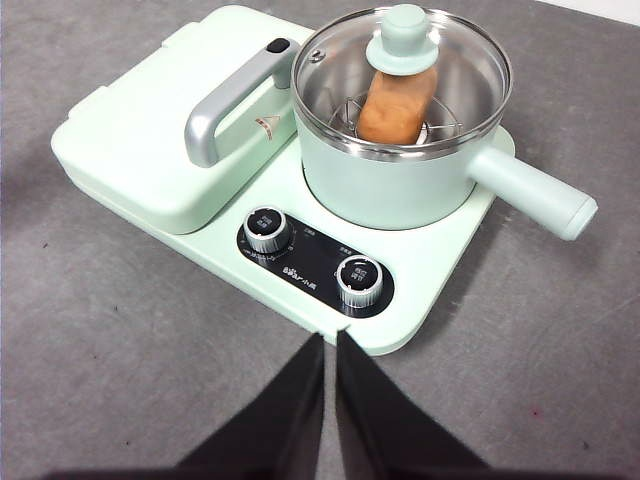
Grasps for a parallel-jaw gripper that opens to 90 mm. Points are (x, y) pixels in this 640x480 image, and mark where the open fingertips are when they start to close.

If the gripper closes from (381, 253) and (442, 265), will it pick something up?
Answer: No

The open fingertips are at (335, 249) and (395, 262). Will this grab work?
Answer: No

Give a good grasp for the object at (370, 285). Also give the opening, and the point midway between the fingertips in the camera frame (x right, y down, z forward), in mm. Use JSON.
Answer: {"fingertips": [[322, 286], [395, 285]], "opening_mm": 53, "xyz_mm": [22, 34, 327]}

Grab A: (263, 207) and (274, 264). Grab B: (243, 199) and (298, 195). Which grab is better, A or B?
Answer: A

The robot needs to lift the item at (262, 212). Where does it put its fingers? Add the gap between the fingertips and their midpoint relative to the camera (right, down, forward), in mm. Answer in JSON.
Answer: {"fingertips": [[240, 220], [296, 250]], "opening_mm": 55, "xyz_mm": [-47, -3, 353]}

